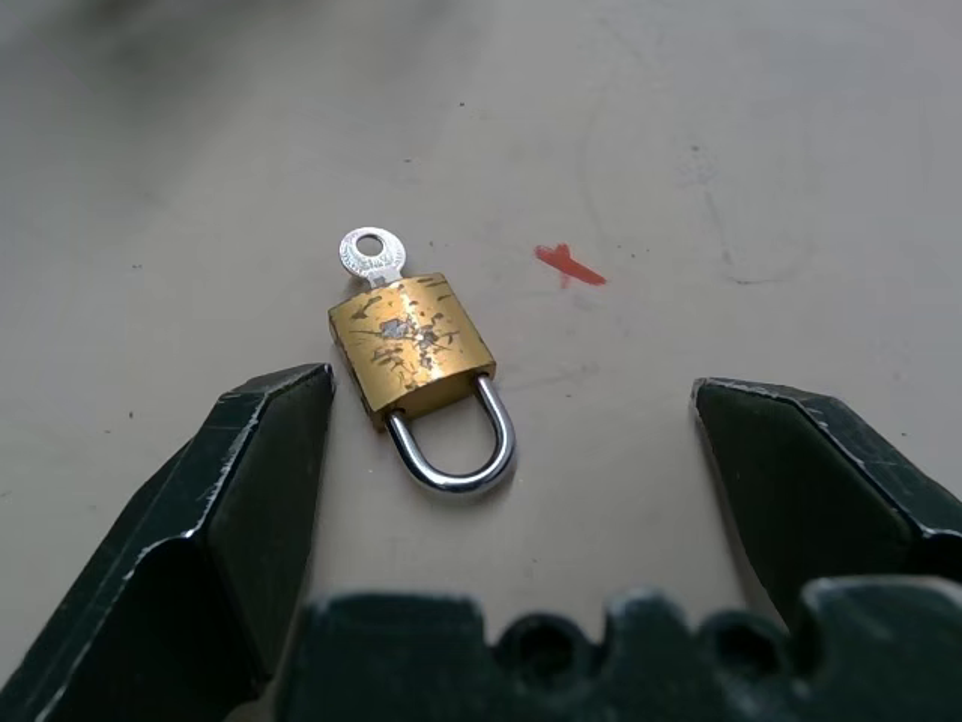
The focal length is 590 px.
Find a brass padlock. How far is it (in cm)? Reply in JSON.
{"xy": [414, 343], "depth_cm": 10.4}
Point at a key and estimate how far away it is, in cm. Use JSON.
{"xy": [369, 253], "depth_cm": 12.5}
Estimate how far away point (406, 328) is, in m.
0.106
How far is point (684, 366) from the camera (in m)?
0.119
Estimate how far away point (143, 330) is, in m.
0.113
